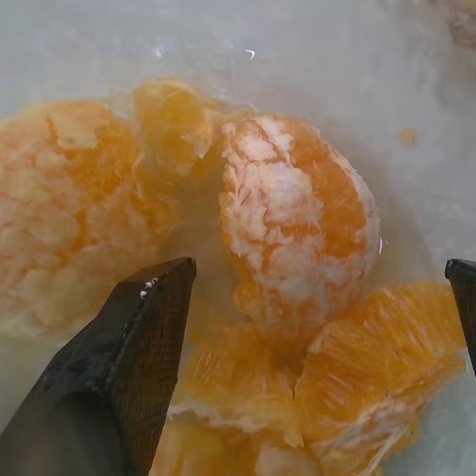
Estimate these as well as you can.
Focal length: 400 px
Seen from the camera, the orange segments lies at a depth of 0.088 metres.
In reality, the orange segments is 0.038 metres wide.
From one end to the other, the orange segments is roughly 0.054 metres.
